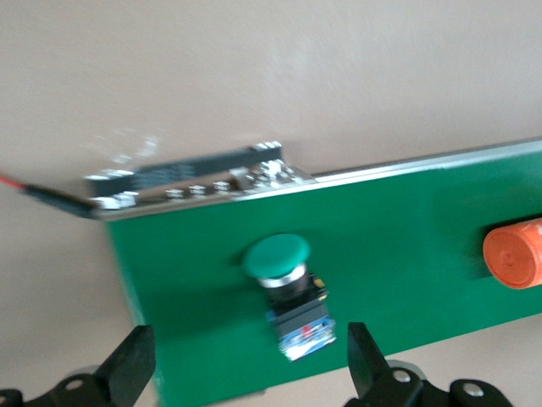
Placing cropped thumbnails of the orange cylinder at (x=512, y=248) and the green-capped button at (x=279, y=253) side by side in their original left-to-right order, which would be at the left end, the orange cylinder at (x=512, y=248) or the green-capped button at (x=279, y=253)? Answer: the green-capped button
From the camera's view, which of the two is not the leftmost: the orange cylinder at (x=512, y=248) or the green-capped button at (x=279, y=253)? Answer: the orange cylinder
